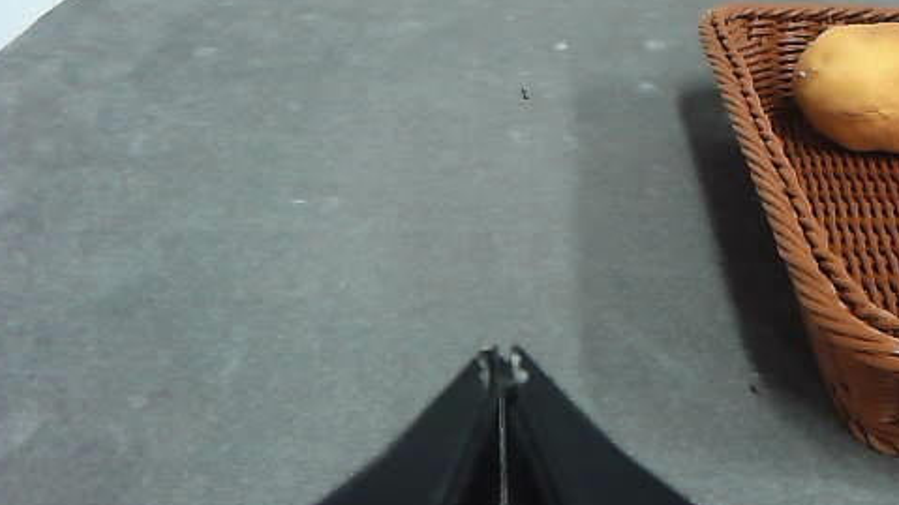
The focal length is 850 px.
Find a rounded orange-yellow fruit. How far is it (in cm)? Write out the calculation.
Pixel: (886, 89)
Opposite edges: (890, 23), (890, 153)
Span in the image = 153 − 23 = 130 px
Physical span ≈ 6.1 cm
Depth = focal length × physical span ÷ span in the image = 850 × 6.1 ÷ 130 = 39.9 cm
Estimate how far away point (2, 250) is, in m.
0.358
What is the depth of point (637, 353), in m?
0.312
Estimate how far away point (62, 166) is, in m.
0.419
